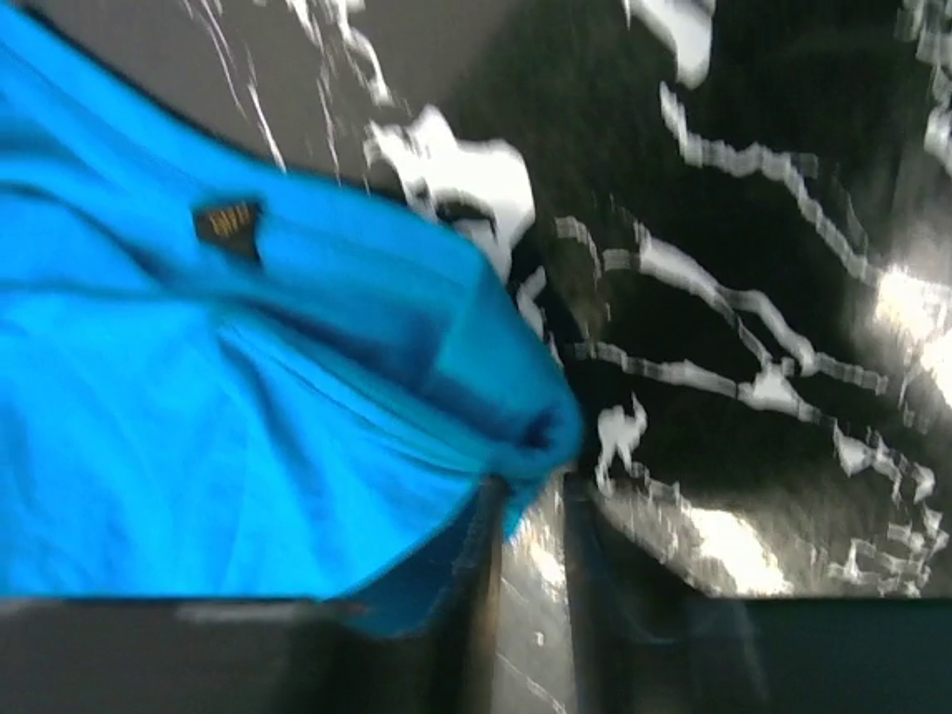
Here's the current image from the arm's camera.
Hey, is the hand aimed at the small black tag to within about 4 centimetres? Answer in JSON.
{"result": false}
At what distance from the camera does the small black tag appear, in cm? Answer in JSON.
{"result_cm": 15.3}
